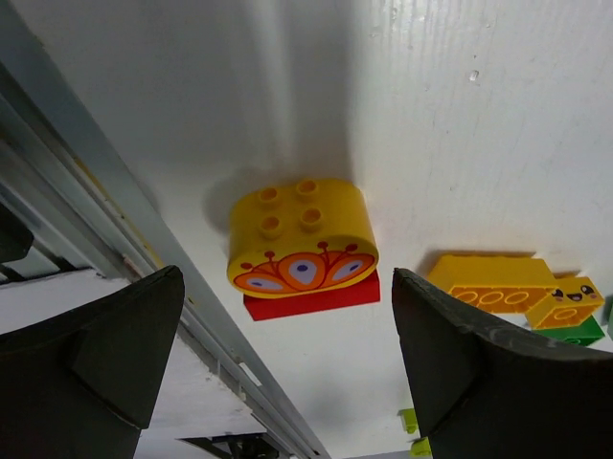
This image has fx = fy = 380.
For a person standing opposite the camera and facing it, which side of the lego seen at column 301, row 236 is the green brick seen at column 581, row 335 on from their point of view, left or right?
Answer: Left
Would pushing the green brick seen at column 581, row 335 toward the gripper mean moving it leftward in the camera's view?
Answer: Yes
